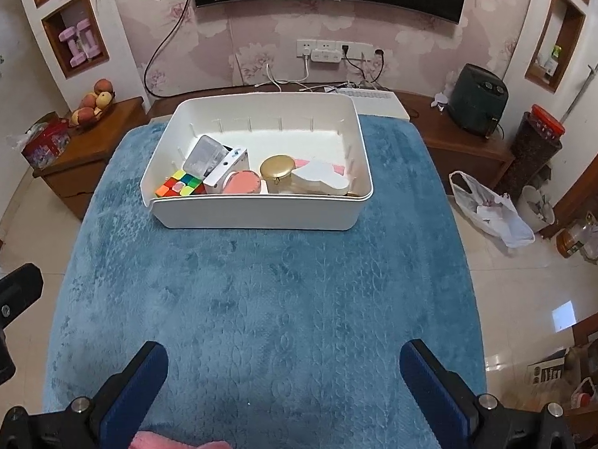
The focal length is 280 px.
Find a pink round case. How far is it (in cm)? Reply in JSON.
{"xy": [241, 183], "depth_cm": 37.7}
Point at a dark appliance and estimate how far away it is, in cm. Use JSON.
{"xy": [477, 101], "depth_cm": 82.3}
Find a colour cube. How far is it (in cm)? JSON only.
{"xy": [181, 183], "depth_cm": 37.2}
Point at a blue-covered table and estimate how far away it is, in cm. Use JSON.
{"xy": [263, 305], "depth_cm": 34.5}
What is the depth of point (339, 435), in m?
0.270
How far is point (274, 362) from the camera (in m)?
0.313
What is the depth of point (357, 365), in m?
0.306
